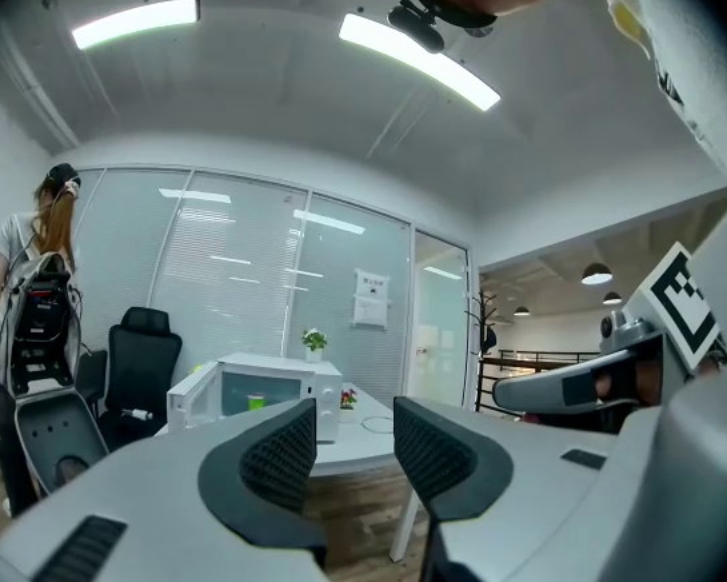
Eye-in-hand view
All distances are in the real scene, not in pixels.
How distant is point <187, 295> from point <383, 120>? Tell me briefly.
Just about 2.77 m.
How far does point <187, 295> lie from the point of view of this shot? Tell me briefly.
Around 1.23 m.
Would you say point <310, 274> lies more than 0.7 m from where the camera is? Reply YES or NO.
YES
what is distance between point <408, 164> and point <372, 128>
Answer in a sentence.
They're about 0.65 m apart.
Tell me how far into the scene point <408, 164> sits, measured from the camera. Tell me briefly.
2.40 m.
